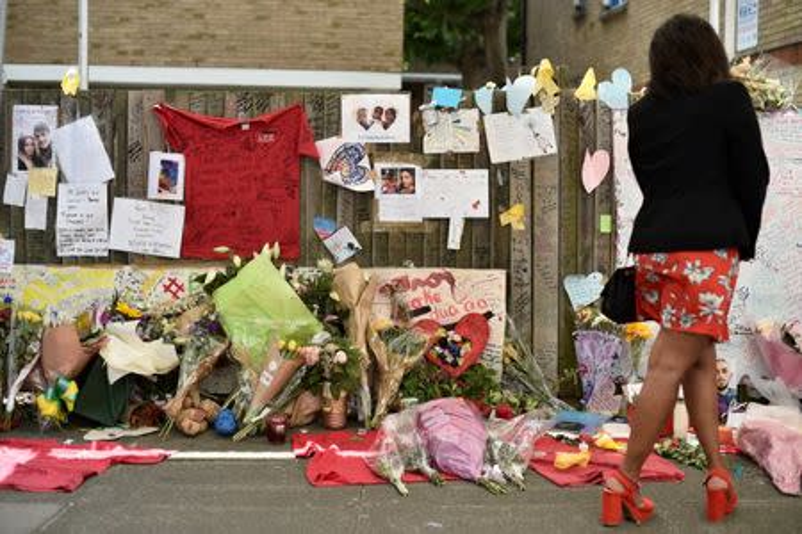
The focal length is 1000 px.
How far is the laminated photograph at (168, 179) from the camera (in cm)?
625.8
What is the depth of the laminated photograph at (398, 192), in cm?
631.6
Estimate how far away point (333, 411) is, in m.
5.609
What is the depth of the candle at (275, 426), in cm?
534.0
